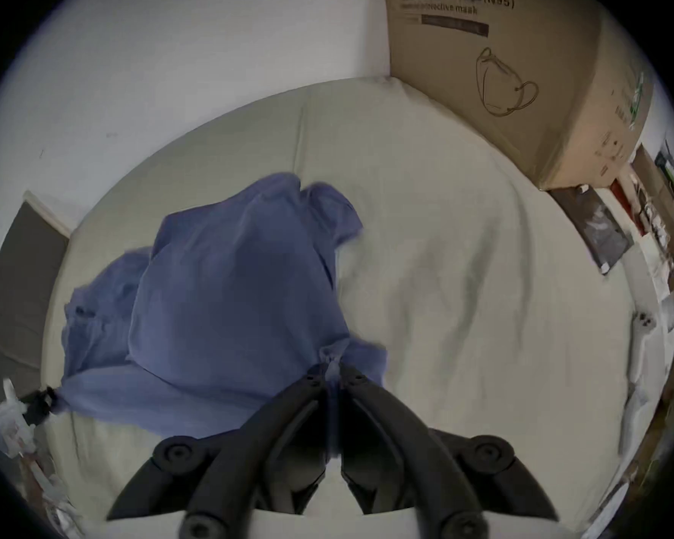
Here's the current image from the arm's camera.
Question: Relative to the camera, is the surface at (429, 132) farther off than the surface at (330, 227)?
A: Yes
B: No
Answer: A

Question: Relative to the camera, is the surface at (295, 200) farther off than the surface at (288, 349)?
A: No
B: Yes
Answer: B

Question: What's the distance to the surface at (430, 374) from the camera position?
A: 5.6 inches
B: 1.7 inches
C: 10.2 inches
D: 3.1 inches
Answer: A

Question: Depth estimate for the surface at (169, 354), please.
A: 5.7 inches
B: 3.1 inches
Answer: A

